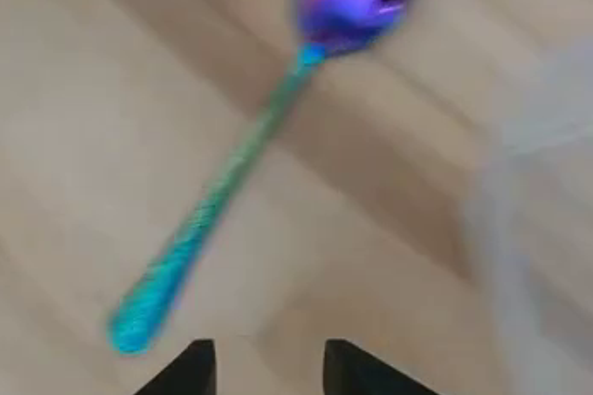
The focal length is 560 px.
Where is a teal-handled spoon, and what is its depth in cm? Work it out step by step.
Position in the image: (144, 310)
Edge pixels: (118, 349), (320, 46)
Apparent span = sqrt((320 - 118)^2 + (349 - 46)^2) = 364 px
Real span: about 14.6 cm
Distance = focal length * real span / apparent span = 560 * 14.6 / 364 = 22.5 cm
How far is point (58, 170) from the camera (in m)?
0.239
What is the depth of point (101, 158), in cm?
23.5
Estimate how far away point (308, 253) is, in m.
0.217
